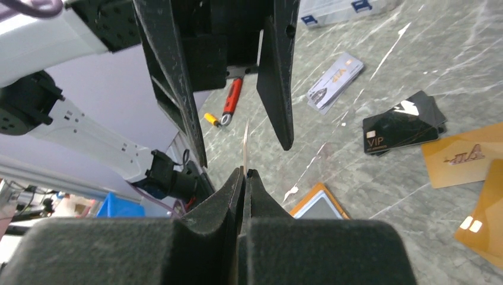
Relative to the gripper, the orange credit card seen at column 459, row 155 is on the right.
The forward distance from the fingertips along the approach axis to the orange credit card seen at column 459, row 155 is 0.078 meters.
